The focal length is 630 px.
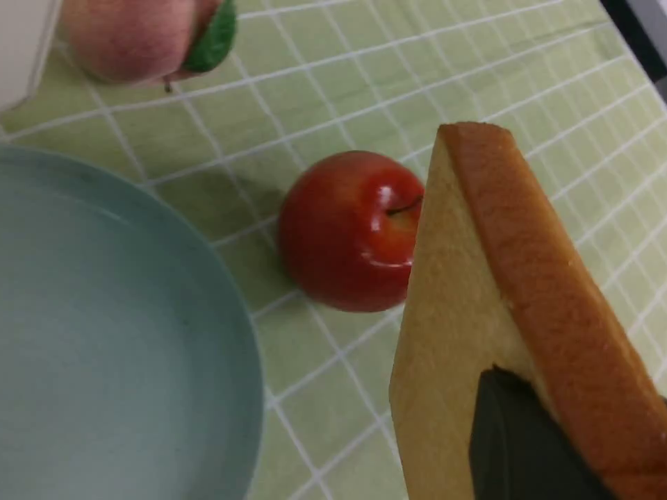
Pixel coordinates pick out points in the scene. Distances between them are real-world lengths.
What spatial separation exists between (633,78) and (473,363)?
665 mm

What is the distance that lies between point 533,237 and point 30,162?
0.217 m

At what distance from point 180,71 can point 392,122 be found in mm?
179

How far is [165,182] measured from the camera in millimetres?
311

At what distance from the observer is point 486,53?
1.785 ft

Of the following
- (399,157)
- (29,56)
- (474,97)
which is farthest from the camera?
(474,97)

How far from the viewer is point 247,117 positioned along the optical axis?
1.188ft

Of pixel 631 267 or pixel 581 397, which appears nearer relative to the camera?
pixel 581 397

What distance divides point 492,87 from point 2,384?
43.4 centimetres

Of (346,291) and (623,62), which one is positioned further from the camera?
(623,62)

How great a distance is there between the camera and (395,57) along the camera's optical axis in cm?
46.8

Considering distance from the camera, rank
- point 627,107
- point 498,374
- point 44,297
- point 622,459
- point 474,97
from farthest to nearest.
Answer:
point 627,107, point 474,97, point 44,297, point 498,374, point 622,459

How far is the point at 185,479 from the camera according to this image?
0.257m

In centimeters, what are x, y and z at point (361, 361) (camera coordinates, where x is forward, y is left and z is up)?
(34.0, -1.5, -6.1)

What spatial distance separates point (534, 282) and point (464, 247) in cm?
2.3

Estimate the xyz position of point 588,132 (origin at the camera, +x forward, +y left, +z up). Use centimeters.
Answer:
(59.3, -23.5, 10.8)

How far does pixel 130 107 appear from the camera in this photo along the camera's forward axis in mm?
317

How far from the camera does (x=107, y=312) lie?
10.49 inches

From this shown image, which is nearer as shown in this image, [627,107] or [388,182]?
[388,182]

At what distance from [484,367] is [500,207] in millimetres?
33

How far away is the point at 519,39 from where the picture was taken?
584mm

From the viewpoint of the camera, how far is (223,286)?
28.9cm

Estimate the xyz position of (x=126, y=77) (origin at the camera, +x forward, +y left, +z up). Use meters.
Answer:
(0.291, 0.096, 0.081)
